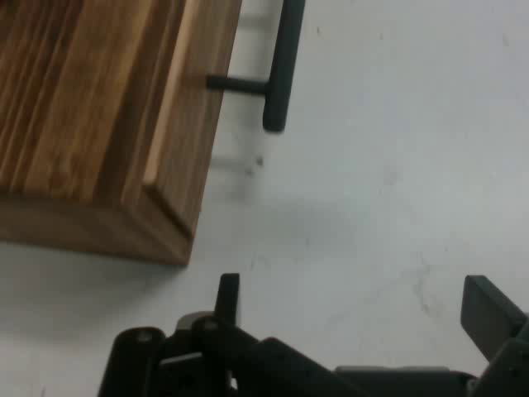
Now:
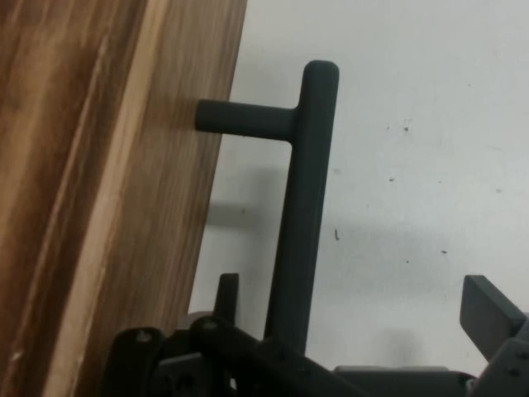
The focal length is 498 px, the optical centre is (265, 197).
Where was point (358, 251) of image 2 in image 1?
[329, 45]
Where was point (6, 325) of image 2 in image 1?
out of view
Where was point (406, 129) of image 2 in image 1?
out of view
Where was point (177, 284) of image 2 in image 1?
[224, 39]
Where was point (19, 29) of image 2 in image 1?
out of view
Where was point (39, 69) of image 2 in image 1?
out of view
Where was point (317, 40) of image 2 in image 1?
out of view
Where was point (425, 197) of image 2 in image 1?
[370, 16]
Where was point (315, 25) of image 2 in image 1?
out of view
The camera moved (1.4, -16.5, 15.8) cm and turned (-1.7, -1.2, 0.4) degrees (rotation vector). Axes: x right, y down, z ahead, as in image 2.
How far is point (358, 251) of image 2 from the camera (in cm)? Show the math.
In image 1: (329, 45)
Lens distortion: small
With the camera's turn undone = (329, 45) rotated by (1.7, 1.2, -0.4) degrees = (339, 28)
Disparity in y = 28 − 251 = -223 px
Pixels from centre = 28 − 197 = -169 px
Depth = (focal length × move down − pixels from centre × move ahead) / disparity = (498 × (-16.5) − (-169) × 15.8) / (-223) = (-8217 − (-2670.2)) / (-223) = -5546.8 / (-223) = 24.9 cm
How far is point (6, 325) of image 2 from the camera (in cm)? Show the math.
In image 1: out of view, so can't triangulate
Estimated depth ≈ 11.4 cm
